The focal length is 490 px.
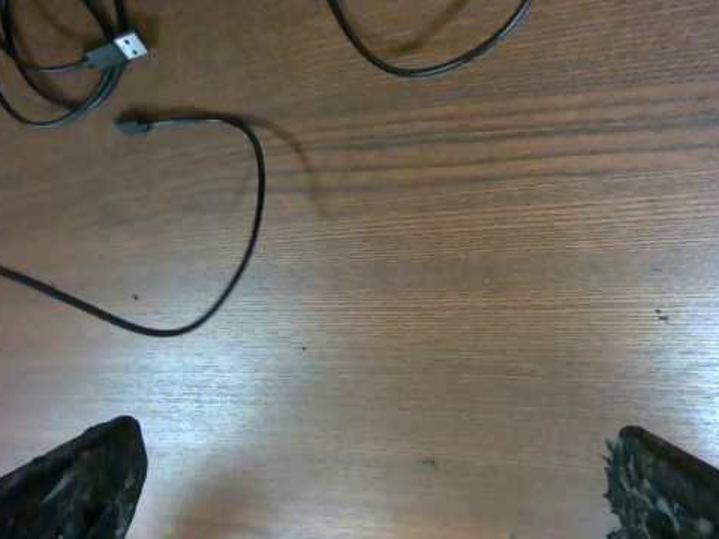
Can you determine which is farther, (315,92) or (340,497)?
(340,497)

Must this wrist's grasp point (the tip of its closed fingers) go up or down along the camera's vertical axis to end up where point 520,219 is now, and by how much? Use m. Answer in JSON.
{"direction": "up", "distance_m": 0.060}

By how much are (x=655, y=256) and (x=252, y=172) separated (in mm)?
212

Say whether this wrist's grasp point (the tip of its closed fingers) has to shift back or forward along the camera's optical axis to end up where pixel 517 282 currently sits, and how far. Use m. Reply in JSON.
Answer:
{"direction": "forward", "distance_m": 0.154}

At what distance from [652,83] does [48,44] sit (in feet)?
1.041

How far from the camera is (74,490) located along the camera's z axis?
0.246 feet

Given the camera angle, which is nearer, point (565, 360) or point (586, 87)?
point (586, 87)

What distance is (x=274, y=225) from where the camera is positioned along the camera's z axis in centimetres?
28.0

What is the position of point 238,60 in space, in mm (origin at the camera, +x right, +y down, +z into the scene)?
(-62, -108, 252)

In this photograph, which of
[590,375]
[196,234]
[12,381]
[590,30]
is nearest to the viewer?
[590,30]

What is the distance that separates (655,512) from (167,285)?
29.9 centimetres

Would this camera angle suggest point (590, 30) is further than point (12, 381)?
No

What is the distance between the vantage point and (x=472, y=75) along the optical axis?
22.1 cm

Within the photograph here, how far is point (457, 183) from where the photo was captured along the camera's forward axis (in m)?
0.241

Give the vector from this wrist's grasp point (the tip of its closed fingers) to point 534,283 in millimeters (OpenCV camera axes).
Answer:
(86, -27, 152)

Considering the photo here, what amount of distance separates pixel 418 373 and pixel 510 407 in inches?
2.21

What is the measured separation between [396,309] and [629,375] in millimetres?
129

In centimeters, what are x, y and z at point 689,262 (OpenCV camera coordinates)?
(15.6, -0.3, 22.0)

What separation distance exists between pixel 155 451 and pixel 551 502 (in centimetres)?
29.2

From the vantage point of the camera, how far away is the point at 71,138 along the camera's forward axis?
0.990 ft

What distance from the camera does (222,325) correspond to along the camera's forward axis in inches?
12.52

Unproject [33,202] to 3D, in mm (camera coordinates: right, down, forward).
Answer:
(-215, -44, 329)

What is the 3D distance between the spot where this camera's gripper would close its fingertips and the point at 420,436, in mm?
223

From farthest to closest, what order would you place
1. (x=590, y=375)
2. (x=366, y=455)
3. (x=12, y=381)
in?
1. (x=12, y=381)
2. (x=366, y=455)
3. (x=590, y=375)

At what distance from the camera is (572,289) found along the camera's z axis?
0.794 feet

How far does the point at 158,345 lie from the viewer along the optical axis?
1.122 ft

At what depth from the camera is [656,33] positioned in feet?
0.636
